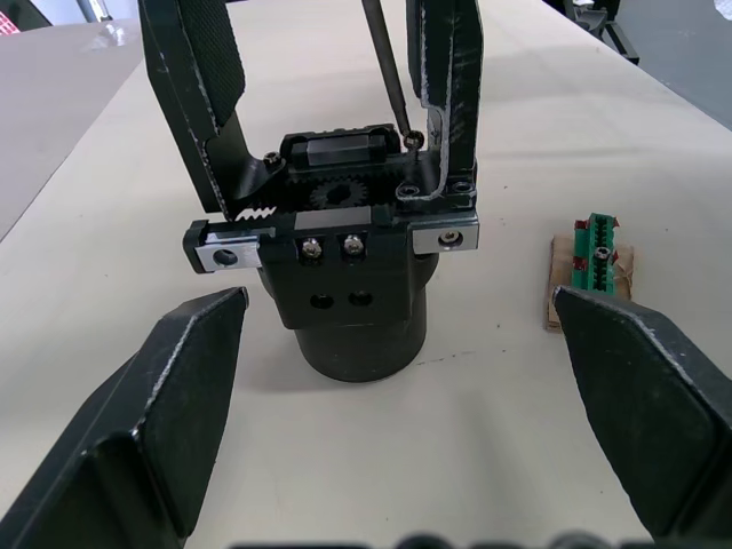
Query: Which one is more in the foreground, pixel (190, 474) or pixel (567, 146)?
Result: pixel (190, 474)
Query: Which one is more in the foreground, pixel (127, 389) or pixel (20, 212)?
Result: pixel (127, 389)
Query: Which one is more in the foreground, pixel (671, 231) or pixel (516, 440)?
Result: pixel (516, 440)
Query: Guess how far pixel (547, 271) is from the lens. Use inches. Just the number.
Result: 6.9
